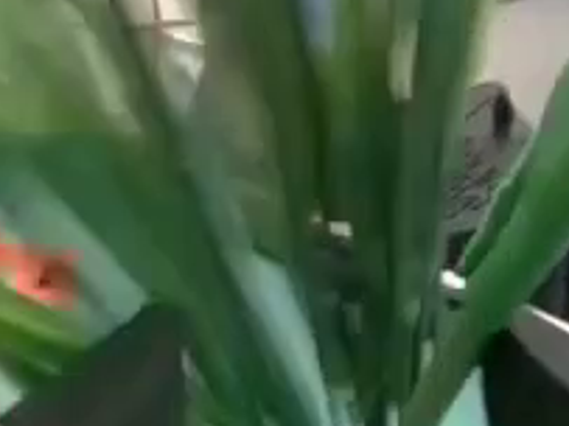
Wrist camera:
Give an estimate of the distance between the green stems at (298, 245) and pixel (550, 63).
The distance is about 2.407 meters.

What is the distance between the camera and the green stems at (298, 245)?
It's 0.112 meters away.

Let me know the depth of pixel (217, 264).
0.113 meters or so.

Pixel (382, 121) is how far from the camera?
0.108 meters, roughly.

Need depth of pixel (281, 399) from the camera.
Maybe 0.118 meters.

Depth-wise, how much farther is pixel (234, 301) than pixel (49, 413)?
by 0.039 meters

What's the camera's distance to pixel (163, 332)?
I'd say 0.095 meters.

i need the depth for pixel (550, 63)
Around 2.383 meters.

